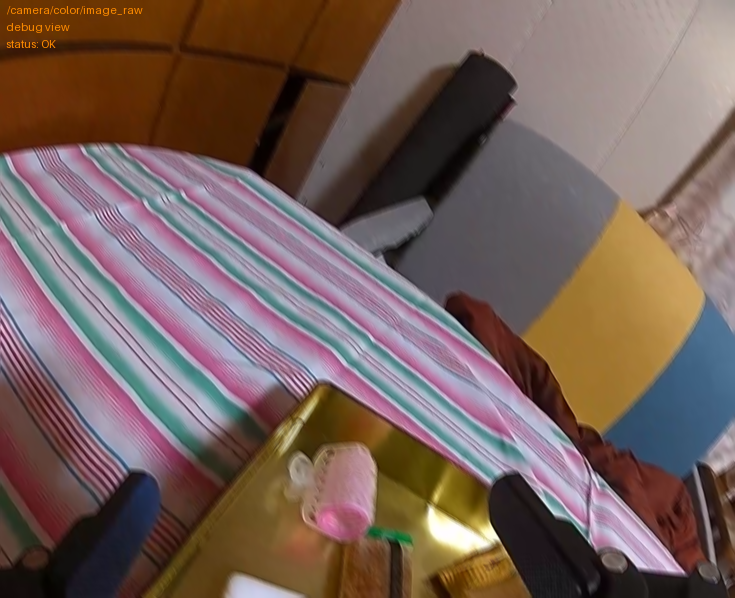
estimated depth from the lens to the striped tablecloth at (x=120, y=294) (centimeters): 30
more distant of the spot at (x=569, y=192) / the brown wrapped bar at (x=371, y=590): spot at (x=569, y=192)
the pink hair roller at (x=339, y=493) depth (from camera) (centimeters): 22
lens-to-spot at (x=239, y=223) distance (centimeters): 49
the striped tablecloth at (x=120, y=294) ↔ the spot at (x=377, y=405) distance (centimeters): 26
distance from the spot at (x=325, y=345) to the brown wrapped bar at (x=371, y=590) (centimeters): 24
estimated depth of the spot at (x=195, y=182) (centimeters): 52
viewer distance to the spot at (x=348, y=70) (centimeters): 114
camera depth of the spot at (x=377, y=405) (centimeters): 36
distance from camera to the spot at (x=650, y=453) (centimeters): 88
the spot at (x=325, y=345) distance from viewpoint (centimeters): 39
